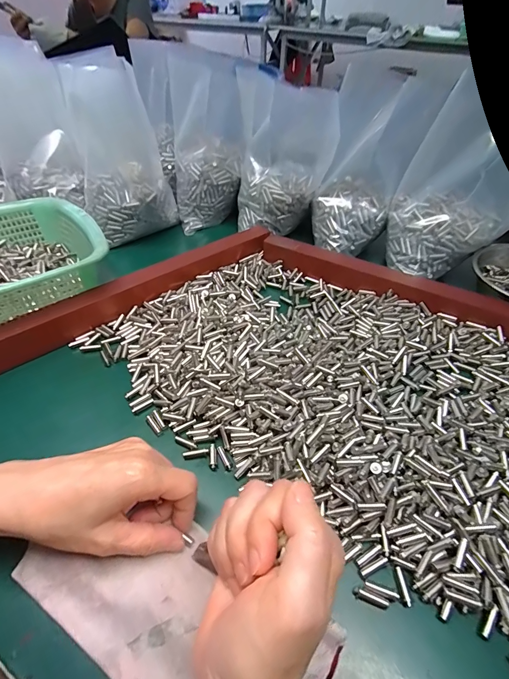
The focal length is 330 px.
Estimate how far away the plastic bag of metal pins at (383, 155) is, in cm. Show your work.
Endpoints: (403, 67), (342, 254)
Actual size ≈ 26.3 cm
Size in the image = √((403 − 342)² + (254 − 67)²) = 197 px
Distance = focal length × actual size ÷ size in the image = 330 × 26.3 ÷ 197 = 44.1 cm
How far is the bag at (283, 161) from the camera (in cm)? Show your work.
Endpoints: (284, 81), (284, 235)
Actual size ≈ 22.0 cm
Size in the image = 235 − 81 = 154 px
Distance = focal length × actual size ÷ size in the image = 330 × 22.0 ÷ 154 = 47.1 cm
